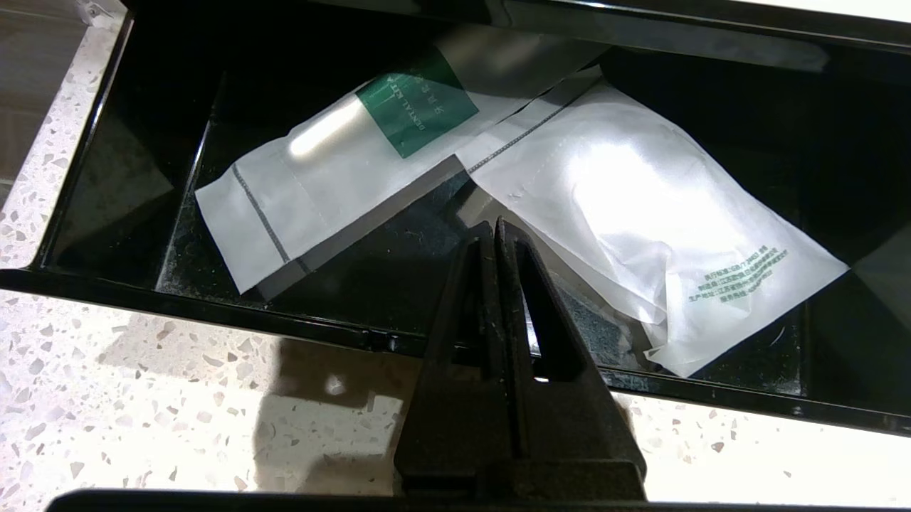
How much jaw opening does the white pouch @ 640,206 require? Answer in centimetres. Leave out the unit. 5.0
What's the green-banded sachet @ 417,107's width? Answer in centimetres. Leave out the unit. 2.8
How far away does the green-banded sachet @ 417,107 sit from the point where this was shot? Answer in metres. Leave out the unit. 0.138
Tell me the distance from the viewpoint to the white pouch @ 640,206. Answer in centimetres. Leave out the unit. 12.2
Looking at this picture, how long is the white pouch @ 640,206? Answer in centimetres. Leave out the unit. 7.9
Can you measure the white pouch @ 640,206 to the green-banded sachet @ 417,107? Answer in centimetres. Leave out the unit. 7.0
